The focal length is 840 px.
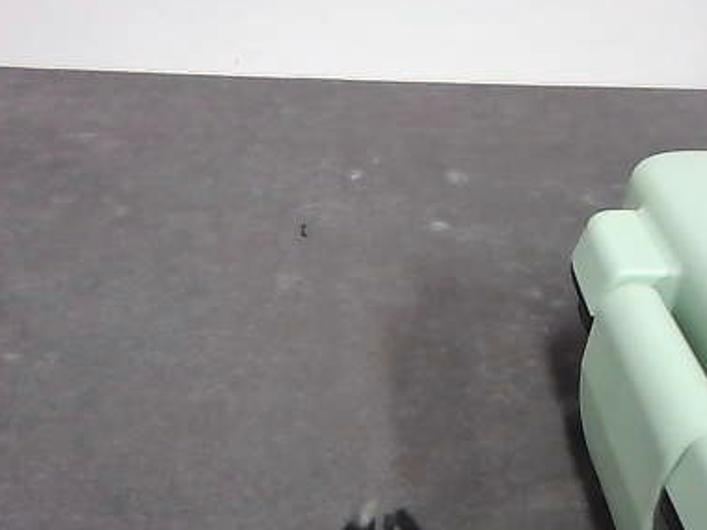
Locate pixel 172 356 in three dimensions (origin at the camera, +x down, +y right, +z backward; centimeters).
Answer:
(3.8, -7.6, -35.4)

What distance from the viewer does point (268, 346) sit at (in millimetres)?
362

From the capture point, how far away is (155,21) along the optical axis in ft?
2.19

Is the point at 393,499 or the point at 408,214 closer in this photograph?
the point at 393,499

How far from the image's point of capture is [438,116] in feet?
2.06

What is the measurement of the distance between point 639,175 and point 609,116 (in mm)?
336

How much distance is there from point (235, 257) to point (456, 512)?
0.20 meters

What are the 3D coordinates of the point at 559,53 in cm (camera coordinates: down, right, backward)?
(-16.7, 16.3, -68.2)

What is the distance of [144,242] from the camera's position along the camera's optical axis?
44.1 cm

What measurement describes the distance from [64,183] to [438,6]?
1.052 ft

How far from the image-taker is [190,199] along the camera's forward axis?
48.8cm

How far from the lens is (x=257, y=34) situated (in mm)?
674

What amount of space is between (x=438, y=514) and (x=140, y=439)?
112 mm

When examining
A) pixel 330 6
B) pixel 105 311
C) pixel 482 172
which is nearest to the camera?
pixel 105 311

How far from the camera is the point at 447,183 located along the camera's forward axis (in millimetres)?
522

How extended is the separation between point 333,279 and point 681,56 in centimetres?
41.9

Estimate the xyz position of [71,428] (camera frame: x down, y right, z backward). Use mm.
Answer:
(61, -104, -312)

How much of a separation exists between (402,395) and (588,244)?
3.73 inches

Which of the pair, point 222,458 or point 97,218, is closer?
point 222,458

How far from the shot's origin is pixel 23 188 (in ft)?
1.62

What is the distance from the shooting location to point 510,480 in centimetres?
29.2

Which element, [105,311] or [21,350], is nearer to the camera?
[21,350]

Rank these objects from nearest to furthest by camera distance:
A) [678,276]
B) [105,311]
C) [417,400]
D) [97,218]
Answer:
[678,276]
[417,400]
[105,311]
[97,218]
